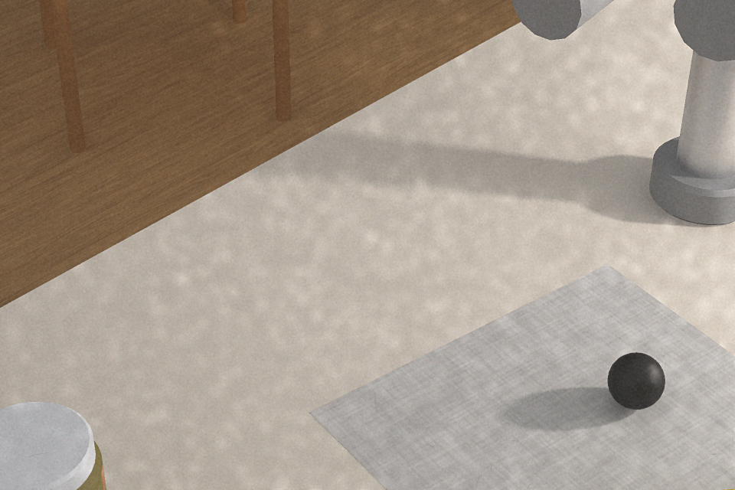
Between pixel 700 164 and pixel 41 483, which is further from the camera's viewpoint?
pixel 700 164

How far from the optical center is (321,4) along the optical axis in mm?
3149

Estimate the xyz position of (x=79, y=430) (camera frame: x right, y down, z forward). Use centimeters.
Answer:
(-16.2, 10.4, 85.1)

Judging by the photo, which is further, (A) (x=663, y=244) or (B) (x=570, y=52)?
(B) (x=570, y=52)

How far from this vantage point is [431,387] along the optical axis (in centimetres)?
108.2

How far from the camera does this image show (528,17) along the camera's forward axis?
1.300m

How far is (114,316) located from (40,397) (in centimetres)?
9.8

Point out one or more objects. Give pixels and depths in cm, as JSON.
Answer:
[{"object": "ball", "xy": [636, 380], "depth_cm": 103.9}]

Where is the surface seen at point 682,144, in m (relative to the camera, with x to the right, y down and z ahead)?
(0.256, -0.082, 1.230)

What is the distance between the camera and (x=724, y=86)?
1.175 meters

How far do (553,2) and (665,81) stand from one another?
19.2 centimetres

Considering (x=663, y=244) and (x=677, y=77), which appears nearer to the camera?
(x=663, y=244)

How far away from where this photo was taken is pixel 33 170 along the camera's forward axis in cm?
266.4

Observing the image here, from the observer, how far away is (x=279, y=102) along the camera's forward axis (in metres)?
2.770

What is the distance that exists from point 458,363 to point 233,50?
1979 millimetres

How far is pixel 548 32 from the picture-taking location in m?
1.295

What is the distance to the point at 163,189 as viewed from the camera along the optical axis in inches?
103.18
